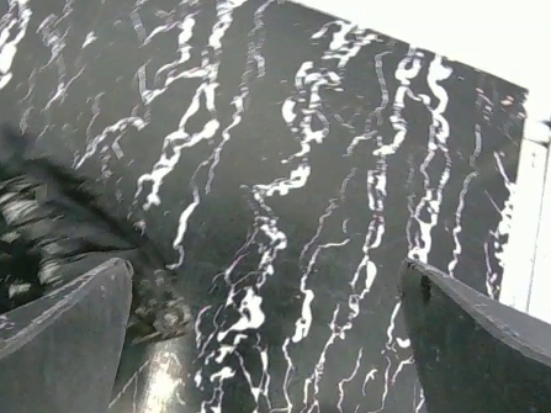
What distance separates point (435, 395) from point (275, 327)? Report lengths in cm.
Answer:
36.5
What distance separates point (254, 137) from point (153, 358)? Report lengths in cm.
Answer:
24.4
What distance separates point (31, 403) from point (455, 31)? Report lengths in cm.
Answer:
56.9
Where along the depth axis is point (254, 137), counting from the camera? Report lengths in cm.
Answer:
51.7
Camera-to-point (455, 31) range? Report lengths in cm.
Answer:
54.3
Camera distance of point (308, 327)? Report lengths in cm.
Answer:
48.1
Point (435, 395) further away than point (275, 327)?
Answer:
Nope.
